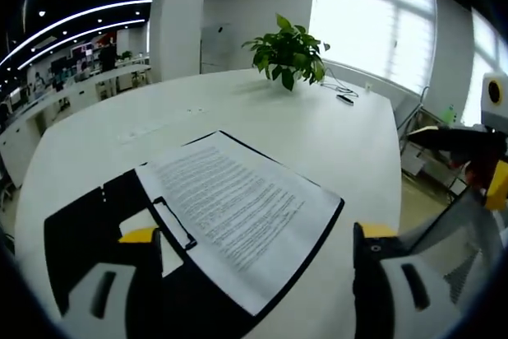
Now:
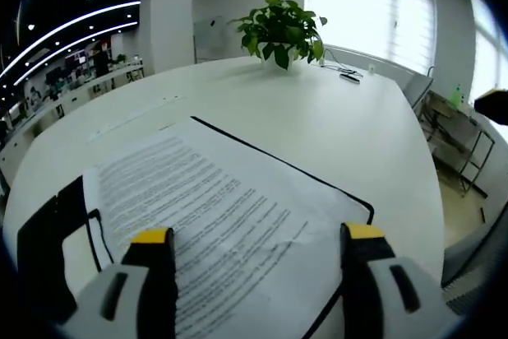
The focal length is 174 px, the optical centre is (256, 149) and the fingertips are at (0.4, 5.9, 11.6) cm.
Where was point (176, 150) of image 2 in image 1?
[217, 157]
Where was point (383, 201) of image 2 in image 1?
[358, 199]
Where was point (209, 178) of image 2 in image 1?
[245, 177]
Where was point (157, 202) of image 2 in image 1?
[213, 189]
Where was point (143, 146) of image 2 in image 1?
[188, 151]
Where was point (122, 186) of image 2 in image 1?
[183, 180]
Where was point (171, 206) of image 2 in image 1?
[224, 192]
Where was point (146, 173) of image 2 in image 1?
[200, 171]
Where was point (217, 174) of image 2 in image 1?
[250, 174]
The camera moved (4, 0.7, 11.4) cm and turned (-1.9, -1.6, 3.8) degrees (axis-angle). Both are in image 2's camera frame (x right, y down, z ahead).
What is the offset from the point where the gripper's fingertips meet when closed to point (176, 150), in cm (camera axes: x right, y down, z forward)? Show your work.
In image 1: (217, 157)
Lens distortion: too large to triangulate
Estimated depth ≈ 20.8 cm
Right of the camera ≈ -10.4 cm
Down from the camera ≈ 0.1 cm
From the fingertips = (right, down, depth) - fingertips = (-10.4, 0.1, 20.8) - (0.4, 5.9, 11.6) = (-10.8, -5.8, 9.2) cm
Is that point where the fingertips would close? no
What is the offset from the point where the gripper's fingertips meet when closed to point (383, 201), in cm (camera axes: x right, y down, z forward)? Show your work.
In image 1: (358, 199)
Lens distortion: too large to triangulate
Estimated depth ≈ 14.9 cm
Right of the camera ≈ 14.1 cm
Down from the camera ≈ 5.8 cm
From the fingertips = (right, down, depth) - fingertips = (14.1, 5.8, 14.9) - (0.4, 5.9, 11.6) = (13.7, -0.1, 3.3) cm
Is that point where the fingertips would close? no
